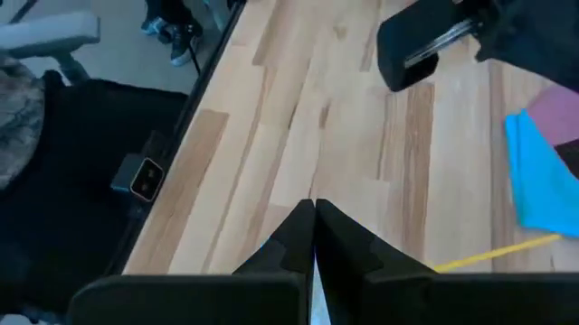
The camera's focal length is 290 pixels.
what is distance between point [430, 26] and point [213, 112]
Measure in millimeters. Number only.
301
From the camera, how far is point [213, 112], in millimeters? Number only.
407
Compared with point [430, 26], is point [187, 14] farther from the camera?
Yes
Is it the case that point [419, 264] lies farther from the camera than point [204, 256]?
No
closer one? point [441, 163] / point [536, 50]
point [536, 50]
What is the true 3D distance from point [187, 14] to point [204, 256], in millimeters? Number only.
1425
